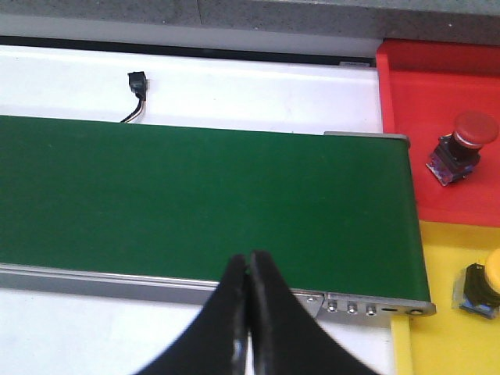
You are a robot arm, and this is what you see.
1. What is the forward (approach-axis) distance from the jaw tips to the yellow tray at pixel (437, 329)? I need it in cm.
Approximately 16.8 cm
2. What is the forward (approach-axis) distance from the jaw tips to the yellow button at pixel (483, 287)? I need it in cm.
Approximately 15.8 cm
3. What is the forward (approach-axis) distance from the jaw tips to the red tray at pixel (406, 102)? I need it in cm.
Approximately 37.6 cm
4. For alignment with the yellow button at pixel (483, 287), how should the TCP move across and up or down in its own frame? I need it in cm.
18.1 cm right, 11.5 cm down
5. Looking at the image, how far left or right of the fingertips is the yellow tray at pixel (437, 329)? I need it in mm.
158 mm right
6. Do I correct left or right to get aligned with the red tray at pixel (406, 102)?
Right
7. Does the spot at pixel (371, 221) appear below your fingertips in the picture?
No
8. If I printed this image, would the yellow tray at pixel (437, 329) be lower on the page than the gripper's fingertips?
Yes
